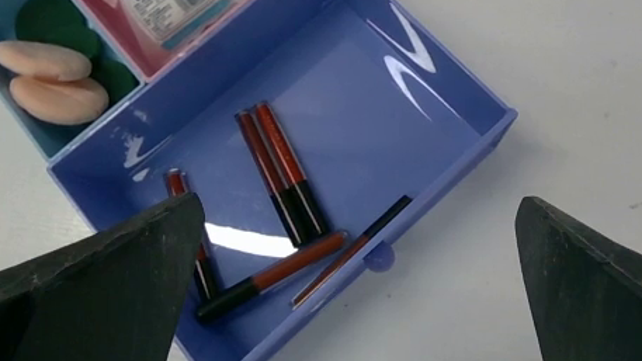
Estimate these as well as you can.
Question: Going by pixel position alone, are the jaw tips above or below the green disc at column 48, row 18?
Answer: below

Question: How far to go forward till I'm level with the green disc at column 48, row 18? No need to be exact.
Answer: 254 mm

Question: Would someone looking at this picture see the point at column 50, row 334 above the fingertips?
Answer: no

